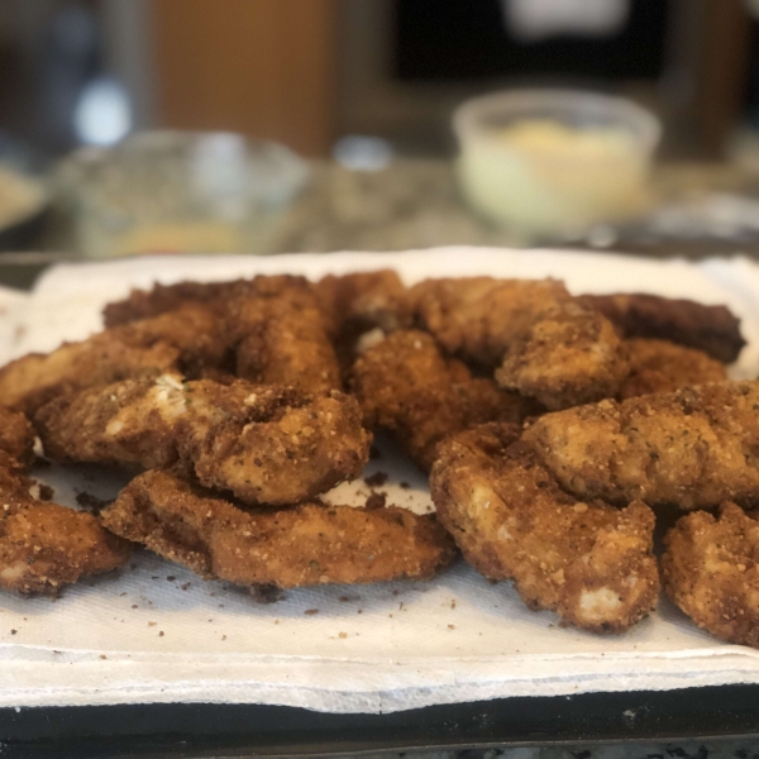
Operator: Which object has the greater depth, the clear glass bowl seen at (177, 194) or the spot at (467, 345)?
Robot: the clear glass bowl seen at (177, 194)
Operator: Depth reading at the spot at (149, 100)? Measure in cm.
Robot: 140.0 cm
Operator: Report the depth value at the spot at (539, 593). Measure in cm.
Robot: 48.4 cm
Operator: Say the depth of the spot at (711, 404). Measure in cm.
Robot: 52.5 cm
